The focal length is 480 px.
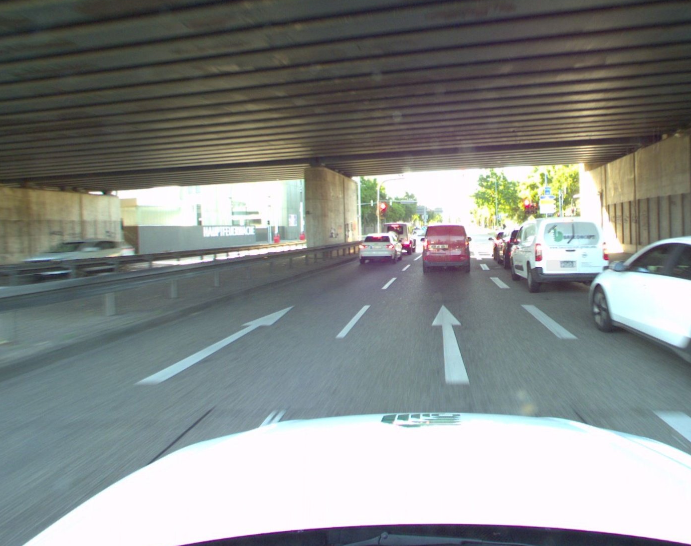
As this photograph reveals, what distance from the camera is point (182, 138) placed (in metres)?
18.4

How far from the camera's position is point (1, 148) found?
20.3 m

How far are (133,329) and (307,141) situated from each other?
1262 cm

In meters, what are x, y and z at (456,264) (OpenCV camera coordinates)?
(4.07, -0.31, 17.05)

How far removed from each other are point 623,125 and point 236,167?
788 inches

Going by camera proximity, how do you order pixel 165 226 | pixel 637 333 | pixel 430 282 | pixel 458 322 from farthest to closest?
pixel 165 226
pixel 430 282
pixel 458 322
pixel 637 333

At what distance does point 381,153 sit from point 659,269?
20.3 meters

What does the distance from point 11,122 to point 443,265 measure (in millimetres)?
14119

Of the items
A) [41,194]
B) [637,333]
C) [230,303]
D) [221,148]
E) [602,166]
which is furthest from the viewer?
[41,194]

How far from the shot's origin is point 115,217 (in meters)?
40.3

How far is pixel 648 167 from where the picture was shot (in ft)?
60.3

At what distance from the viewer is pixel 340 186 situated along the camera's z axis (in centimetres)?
2836

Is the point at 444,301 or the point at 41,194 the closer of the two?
the point at 444,301

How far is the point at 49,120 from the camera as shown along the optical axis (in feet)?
50.0

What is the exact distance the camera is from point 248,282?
46.6 ft

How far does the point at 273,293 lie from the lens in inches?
505

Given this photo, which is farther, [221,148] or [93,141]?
[221,148]

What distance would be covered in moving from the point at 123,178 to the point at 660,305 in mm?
32535

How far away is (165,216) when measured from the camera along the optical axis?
4774cm

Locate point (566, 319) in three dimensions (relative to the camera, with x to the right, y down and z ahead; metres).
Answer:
(3.84, 0.79, 7.97)

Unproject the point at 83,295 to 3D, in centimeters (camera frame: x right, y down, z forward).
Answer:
(-381, 29, 790)

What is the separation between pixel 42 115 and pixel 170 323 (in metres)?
9.60

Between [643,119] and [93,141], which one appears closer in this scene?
[643,119]
